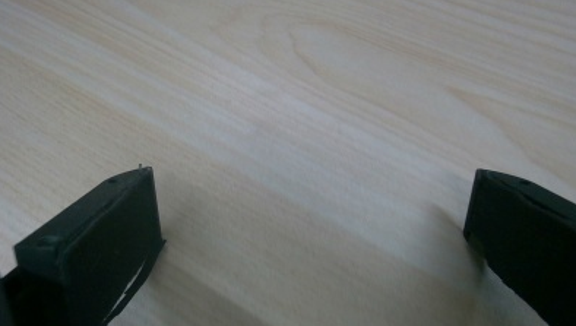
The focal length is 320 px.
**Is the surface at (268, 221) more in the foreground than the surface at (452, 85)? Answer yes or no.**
yes

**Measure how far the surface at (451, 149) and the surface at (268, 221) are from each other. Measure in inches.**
2.6

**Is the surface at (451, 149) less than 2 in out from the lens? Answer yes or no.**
no

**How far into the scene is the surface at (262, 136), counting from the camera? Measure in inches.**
4.4

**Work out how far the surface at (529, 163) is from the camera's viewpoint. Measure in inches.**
4.3

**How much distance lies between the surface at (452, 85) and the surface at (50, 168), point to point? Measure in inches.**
5.8

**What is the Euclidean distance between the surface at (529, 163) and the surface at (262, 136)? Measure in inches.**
3.6

